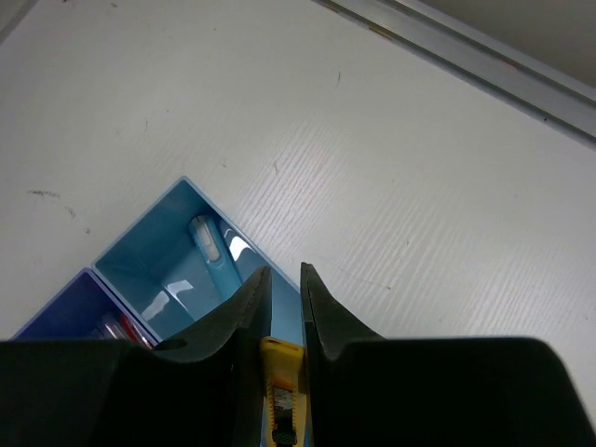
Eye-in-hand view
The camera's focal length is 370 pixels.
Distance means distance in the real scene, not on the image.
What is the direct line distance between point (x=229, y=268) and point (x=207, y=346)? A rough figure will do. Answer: Best guess: 191 millimetres.
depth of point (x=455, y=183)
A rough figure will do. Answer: Depth: 281 millimetres.
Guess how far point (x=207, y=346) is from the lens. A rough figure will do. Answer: 72 millimetres or so.
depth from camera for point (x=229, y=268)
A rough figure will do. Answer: 261 millimetres or so.
